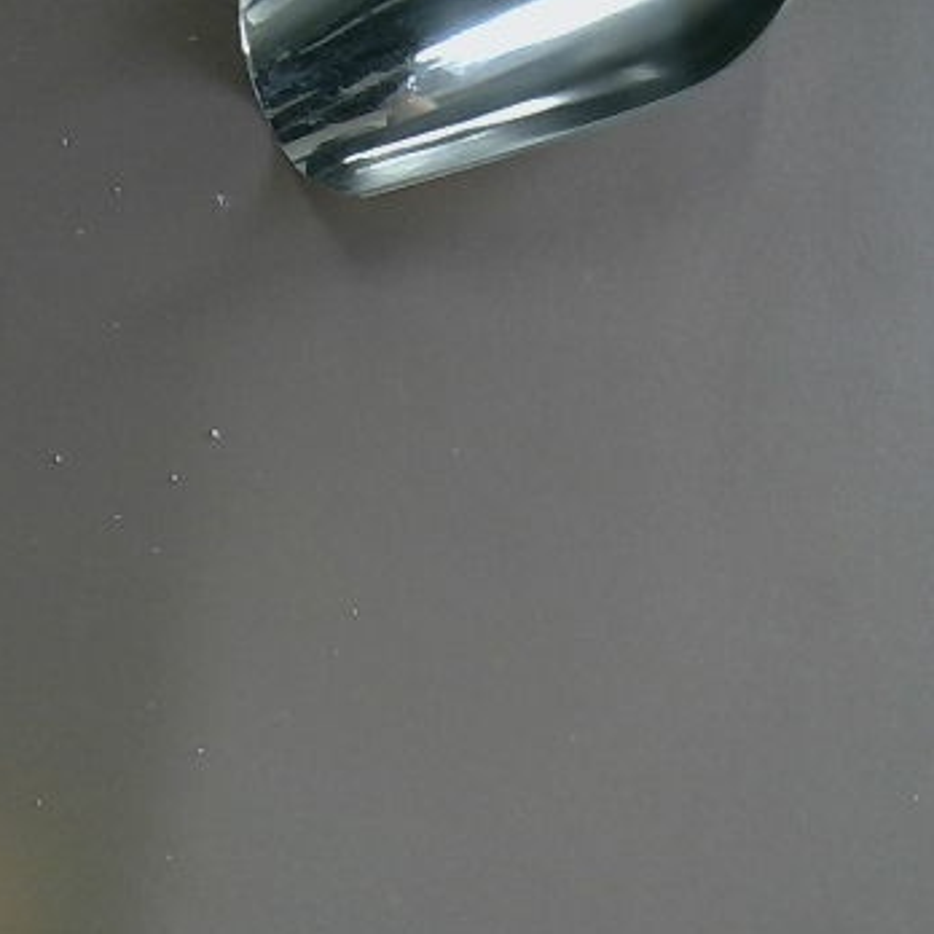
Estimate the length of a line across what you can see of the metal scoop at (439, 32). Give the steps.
Real span: about 13.1 cm
Edges: (242, 32), (760, 32)
Apparent span = 760 - 242 = 518 px
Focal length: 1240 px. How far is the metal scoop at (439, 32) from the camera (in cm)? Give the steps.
Distance = focal length * real span / apparent span = 1240 * 13.1 / 518 = 31.4 cm
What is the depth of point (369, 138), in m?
0.323
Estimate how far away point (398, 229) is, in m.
0.337
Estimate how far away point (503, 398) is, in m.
0.340
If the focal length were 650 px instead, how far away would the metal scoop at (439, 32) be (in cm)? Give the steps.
Distance = focal length * real span / apparent span = 650 * 13.1 / 518 = 16.4 cm
